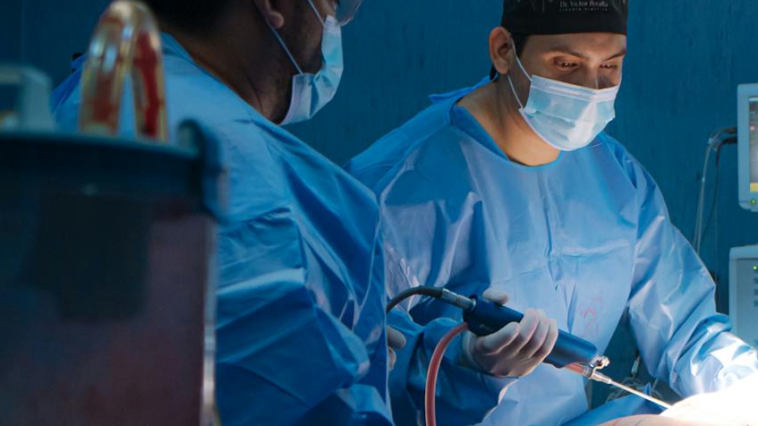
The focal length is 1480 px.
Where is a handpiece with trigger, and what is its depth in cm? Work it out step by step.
Location: (503, 317)
Endpoints: (406, 289), (668, 406)
Span in the image = sqrt((668 - 406)^2 + (406 - 289)^2) = 287 px
Real span: about 42.2 cm
Depth = focal length * real span / span in the image = 1480 * 42.2 / 287 = 217.6 cm
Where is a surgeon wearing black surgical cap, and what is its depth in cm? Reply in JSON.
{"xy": [546, 212], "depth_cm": 264.2}
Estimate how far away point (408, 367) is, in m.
2.220
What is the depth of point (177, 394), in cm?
84.7
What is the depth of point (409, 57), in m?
3.921
